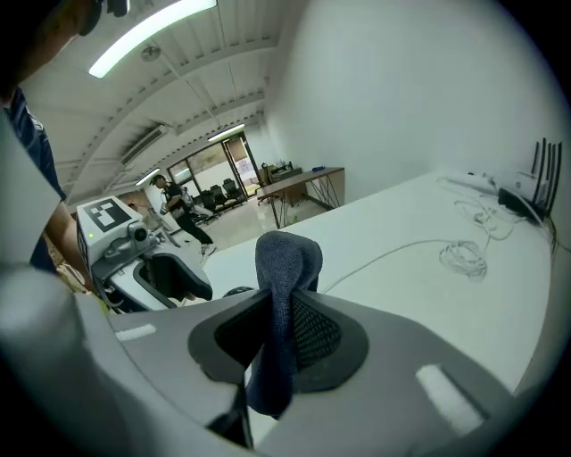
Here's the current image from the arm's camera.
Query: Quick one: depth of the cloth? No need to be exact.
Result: 0.1m
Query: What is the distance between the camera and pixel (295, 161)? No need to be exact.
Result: 2.5m
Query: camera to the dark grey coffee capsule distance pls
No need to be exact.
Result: No dark grey coffee capsule in view
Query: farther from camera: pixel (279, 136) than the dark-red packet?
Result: Dark-red packet not found
